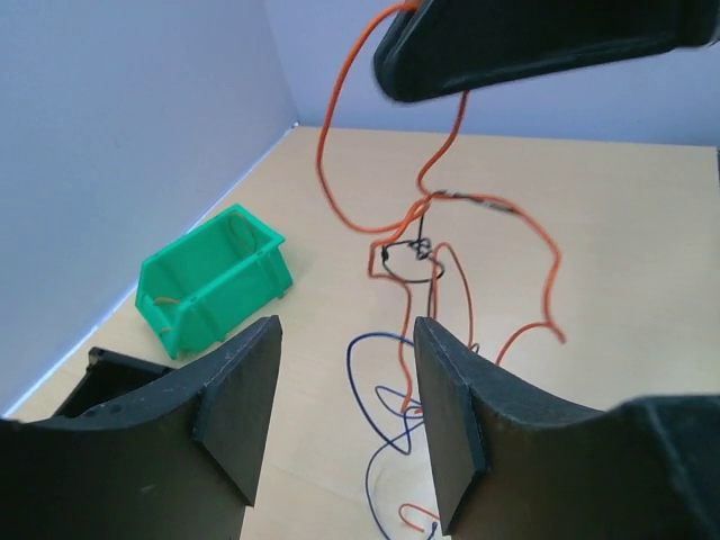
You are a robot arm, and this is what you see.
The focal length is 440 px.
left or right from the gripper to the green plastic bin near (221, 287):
left
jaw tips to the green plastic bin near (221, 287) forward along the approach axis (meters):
0.218
